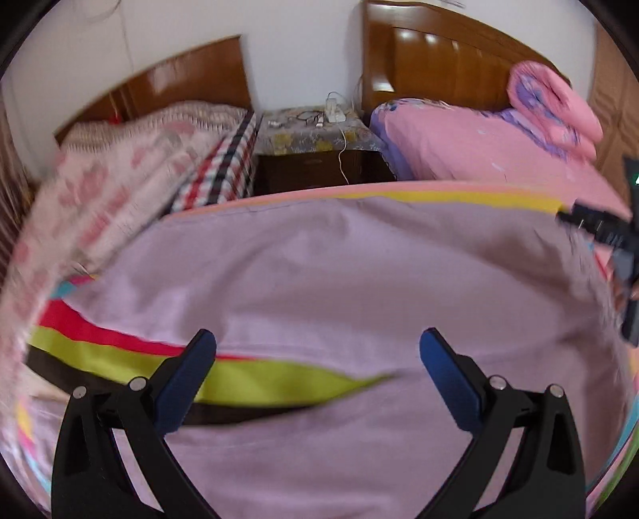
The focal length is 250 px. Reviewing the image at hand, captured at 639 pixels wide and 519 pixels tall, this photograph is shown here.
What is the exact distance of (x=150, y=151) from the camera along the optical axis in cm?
79.3

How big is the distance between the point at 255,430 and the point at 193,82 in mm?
1489

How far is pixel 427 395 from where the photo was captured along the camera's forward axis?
7.09 inches

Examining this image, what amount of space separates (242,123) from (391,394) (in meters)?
1.243

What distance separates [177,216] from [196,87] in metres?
1.150

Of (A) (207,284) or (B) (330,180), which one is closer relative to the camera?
(A) (207,284)

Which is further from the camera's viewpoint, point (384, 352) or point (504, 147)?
point (504, 147)

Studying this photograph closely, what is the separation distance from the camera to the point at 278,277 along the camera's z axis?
0.256 metres

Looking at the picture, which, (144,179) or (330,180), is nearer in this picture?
(144,179)

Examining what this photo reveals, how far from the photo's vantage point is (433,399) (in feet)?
0.583

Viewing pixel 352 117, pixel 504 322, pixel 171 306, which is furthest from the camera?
pixel 352 117

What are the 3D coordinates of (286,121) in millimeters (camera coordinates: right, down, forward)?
(-149, -691, 1058)

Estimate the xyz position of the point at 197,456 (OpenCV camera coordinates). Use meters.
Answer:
(-0.110, 0.178, 0.154)

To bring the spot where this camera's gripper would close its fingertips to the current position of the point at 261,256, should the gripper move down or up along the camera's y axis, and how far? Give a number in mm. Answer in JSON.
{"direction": "up", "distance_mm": 43}

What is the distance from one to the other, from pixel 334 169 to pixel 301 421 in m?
1.115

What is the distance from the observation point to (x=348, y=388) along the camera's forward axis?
193 millimetres

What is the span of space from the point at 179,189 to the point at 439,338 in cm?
89.5

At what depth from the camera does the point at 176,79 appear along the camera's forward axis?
2.919ft

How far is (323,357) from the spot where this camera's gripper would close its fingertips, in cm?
9.0

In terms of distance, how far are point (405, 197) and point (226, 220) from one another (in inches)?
10.32

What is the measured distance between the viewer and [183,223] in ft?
1.061

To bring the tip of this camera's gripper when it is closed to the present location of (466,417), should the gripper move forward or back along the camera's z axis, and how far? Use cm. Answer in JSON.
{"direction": "back", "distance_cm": 7.0}

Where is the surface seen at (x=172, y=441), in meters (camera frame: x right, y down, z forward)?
(-0.139, 0.172, 0.161)

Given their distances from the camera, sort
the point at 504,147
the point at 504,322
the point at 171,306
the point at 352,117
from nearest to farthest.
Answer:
1. the point at 504,322
2. the point at 171,306
3. the point at 504,147
4. the point at 352,117

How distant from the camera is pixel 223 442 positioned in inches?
6.51

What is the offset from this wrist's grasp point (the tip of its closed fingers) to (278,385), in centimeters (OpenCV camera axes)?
(-3.4, 7.5, 7.1)

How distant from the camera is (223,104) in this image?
41.57 inches
